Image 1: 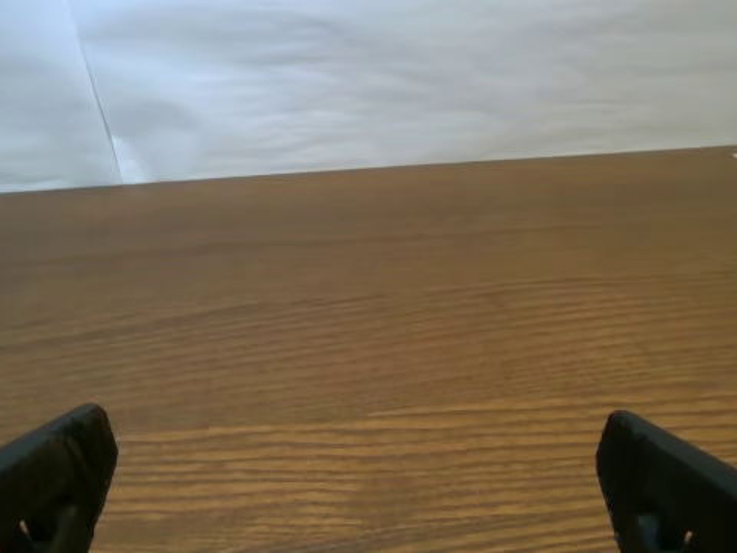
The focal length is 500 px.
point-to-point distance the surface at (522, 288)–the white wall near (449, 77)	11.4 in.
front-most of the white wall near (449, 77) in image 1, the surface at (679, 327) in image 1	The surface at (679, 327) in image 1.
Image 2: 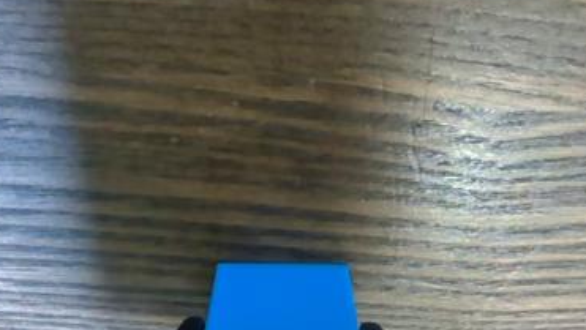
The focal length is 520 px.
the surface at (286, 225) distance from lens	3.8 in.
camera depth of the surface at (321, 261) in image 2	4.0 in.
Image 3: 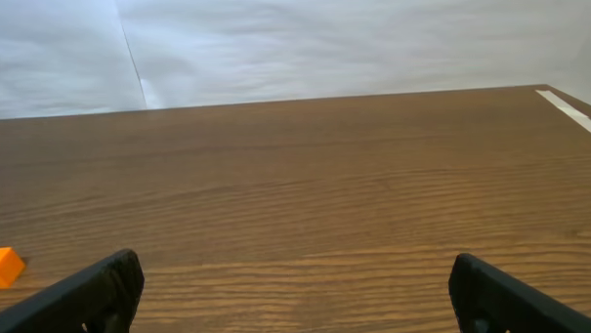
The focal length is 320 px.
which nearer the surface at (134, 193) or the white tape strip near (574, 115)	The surface at (134, 193).
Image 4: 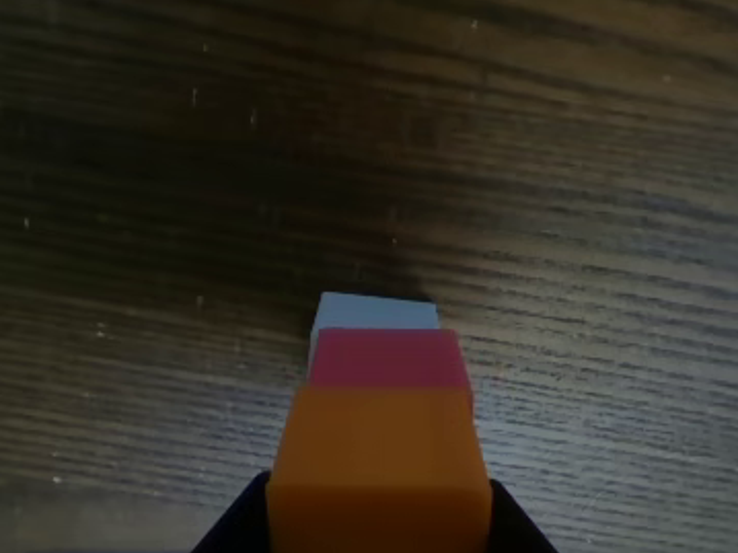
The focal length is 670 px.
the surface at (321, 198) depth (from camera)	5.8 in.
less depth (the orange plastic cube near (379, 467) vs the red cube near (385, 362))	The orange plastic cube.
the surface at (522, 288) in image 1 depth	16.3 in.
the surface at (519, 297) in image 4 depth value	6.0 in.
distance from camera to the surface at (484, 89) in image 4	5.5 in.
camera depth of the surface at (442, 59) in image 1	22.2 in.
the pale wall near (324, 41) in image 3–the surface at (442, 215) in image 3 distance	14.6 in.
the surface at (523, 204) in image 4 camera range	5.8 in.
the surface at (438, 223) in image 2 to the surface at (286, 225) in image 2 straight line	1.1 in.
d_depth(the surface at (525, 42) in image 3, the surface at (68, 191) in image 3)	7.6 in.
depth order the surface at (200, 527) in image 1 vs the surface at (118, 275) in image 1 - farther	The surface at (118, 275) in image 1.
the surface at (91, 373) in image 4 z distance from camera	6.2 in.
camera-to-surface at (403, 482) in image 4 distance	3.1 in.
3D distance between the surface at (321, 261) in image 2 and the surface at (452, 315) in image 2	1.2 in.
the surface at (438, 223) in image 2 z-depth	3.9 in.
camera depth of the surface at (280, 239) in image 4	5.9 in.
